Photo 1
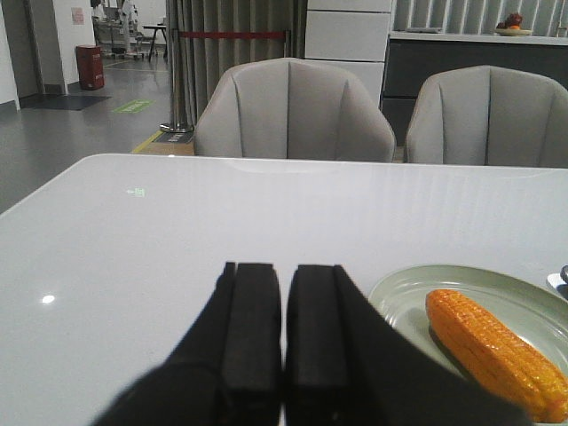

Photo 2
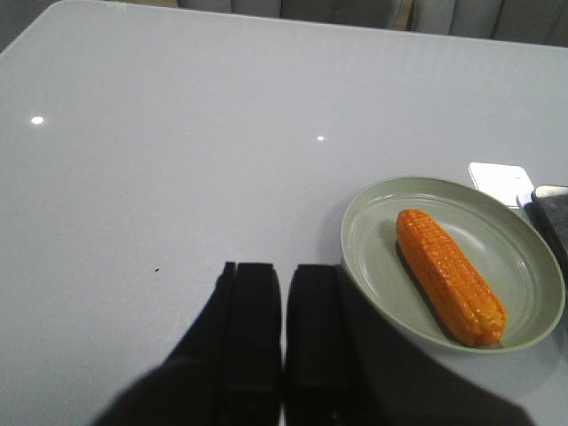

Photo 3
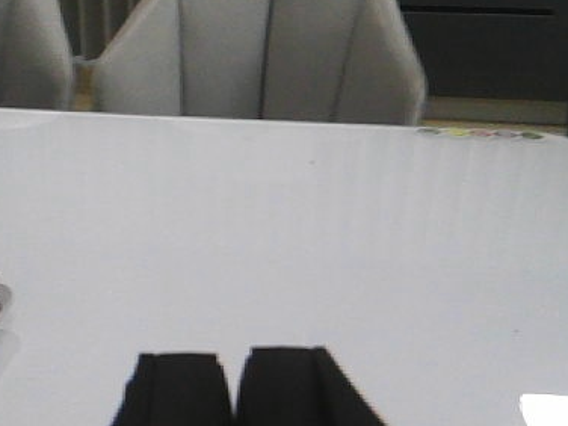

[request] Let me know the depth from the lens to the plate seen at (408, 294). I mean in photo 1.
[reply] 17.1 inches
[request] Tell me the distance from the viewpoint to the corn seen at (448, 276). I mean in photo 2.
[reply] 14.2 inches
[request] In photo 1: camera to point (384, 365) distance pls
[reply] 2.8 inches
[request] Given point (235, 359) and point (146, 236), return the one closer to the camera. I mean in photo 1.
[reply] Point (235, 359)
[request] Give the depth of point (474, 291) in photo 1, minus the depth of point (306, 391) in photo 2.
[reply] 14.5 inches
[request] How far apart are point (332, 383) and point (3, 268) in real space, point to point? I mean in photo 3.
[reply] 18.7 inches
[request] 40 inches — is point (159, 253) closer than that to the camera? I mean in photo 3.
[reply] Yes
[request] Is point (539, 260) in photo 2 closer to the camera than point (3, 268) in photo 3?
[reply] Yes
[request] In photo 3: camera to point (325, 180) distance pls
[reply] 28.2 inches
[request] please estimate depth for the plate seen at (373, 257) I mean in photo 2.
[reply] 16.1 inches
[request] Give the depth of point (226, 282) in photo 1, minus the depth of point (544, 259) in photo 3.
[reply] -19.2 inches
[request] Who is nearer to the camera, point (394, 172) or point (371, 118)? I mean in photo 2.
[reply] Point (394, 172)
